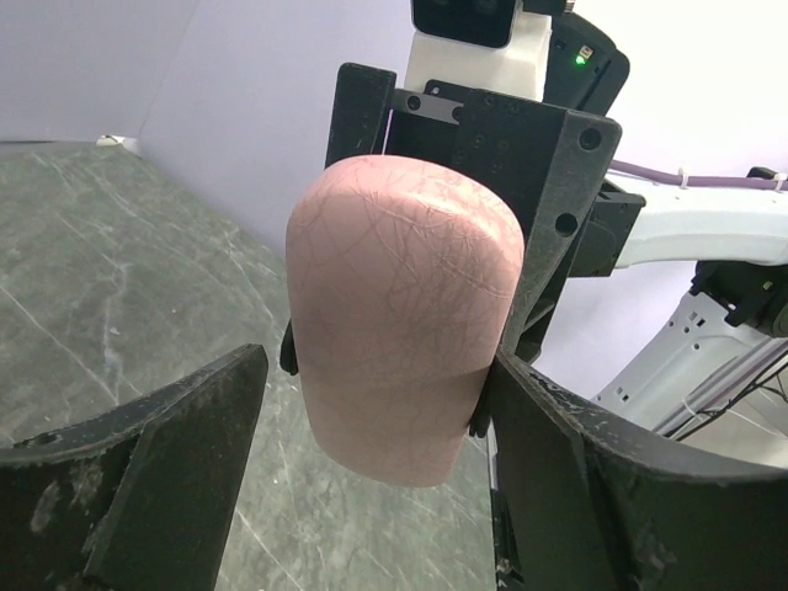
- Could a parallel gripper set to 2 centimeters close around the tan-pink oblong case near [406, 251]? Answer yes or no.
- No.
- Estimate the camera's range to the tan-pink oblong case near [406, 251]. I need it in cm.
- 10.6 centimeters from the camera.
